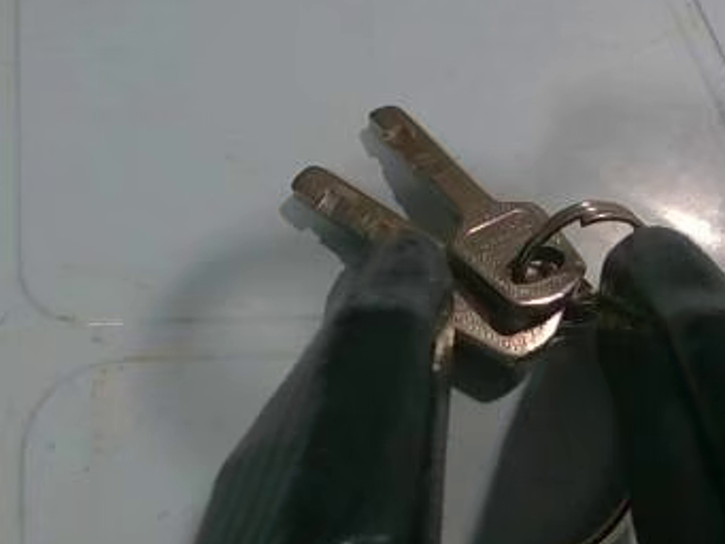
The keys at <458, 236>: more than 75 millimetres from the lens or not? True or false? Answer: True.
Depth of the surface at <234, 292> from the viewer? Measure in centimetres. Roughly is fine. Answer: It's about 11 centimetres away.
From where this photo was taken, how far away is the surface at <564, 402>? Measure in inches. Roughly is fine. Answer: About 4 inches from the camera.
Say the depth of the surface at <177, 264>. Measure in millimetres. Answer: Around 111 millimetres.
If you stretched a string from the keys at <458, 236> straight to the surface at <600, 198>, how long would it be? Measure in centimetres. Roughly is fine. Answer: It's about 2 centimetres.
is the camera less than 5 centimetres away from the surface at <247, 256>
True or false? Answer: False.
